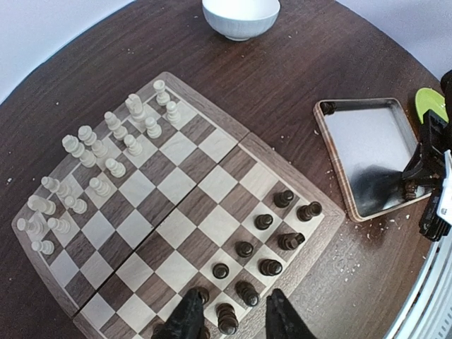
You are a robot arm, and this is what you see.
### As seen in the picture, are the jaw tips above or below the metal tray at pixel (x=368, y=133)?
below

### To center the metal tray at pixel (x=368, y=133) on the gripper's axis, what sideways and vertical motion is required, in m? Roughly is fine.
0.19 to the right, 0.02 up

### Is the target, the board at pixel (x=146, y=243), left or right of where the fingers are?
left

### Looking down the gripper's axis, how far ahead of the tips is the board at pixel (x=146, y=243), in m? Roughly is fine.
0.11

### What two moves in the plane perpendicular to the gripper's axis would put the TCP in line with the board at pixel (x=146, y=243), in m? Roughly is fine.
0.09 to the left, 0.06 down

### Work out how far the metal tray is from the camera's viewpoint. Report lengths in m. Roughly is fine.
0.30

